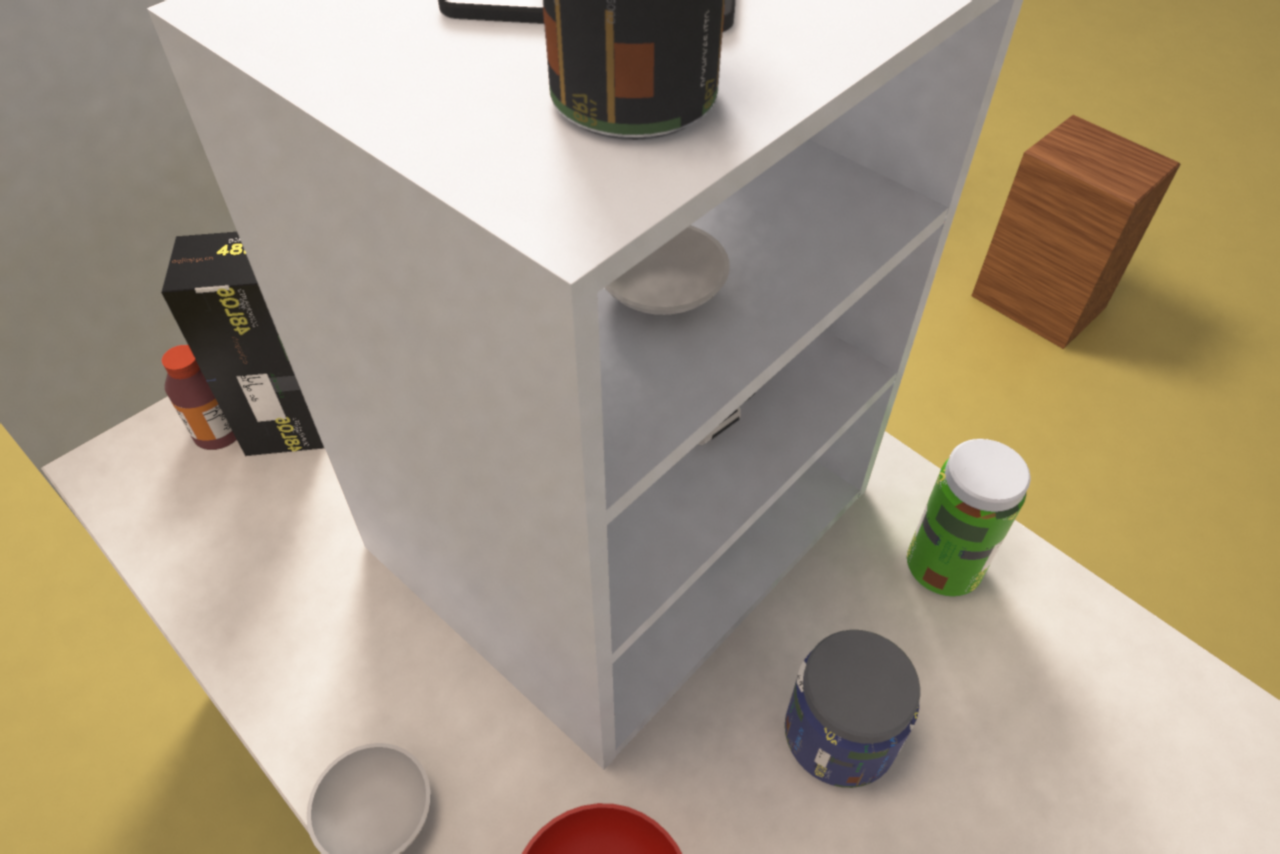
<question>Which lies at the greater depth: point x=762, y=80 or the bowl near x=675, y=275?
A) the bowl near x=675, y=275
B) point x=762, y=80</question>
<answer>A</answer>
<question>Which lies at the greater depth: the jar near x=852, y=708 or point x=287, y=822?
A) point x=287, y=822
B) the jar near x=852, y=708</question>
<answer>A</answer>
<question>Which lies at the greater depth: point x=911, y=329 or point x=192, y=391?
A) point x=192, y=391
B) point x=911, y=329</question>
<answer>A</answer>
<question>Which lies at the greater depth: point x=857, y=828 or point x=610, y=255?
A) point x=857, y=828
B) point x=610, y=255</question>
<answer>A</answer>
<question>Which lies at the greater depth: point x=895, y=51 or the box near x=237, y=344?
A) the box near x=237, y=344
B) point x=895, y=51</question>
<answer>A</answer>
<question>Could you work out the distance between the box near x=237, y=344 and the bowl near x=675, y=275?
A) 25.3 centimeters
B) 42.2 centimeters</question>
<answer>B</answer>
